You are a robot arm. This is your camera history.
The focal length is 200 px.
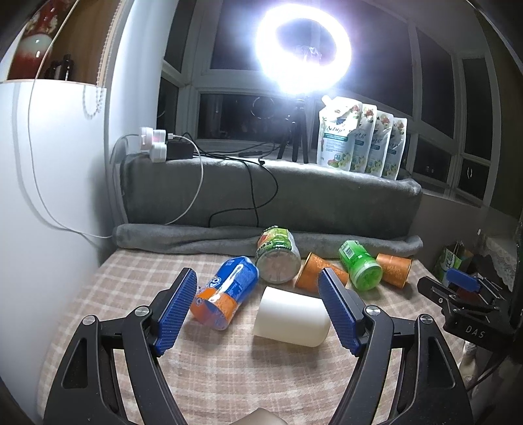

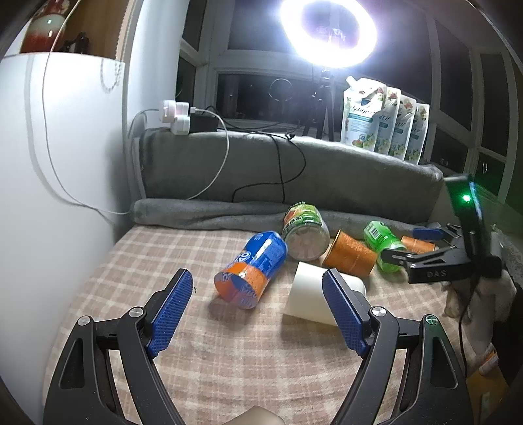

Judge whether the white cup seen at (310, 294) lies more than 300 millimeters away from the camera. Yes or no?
No
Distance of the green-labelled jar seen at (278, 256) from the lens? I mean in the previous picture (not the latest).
The camera is 340 millimeters from the green-labelled jar seen at (278, 256).
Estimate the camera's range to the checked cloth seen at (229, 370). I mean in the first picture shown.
It's 198 millimeters away.
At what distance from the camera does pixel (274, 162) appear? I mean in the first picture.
The depth is 430 millimeters.
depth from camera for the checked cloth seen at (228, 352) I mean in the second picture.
Close to 193 millimeters.
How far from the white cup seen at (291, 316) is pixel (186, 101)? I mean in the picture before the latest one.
1146 millimeters or so.
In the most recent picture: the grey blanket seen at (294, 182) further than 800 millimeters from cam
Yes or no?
No
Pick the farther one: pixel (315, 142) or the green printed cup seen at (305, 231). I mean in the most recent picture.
That would be pixel (315, 142).
